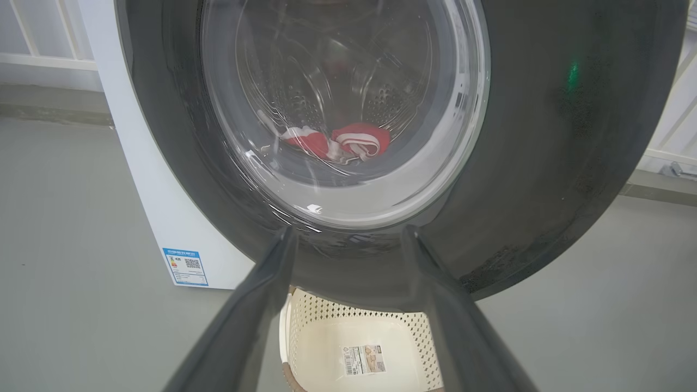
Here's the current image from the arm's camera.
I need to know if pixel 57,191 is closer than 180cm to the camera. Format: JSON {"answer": true}
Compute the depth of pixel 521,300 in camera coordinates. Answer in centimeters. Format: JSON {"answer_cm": 67.4}
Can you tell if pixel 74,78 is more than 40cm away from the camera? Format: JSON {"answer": true}
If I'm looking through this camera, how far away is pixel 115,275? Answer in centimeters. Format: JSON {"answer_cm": 57.7}
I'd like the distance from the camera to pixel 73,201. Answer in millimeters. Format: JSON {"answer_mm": 725}
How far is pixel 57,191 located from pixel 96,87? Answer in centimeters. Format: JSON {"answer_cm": 45.4}
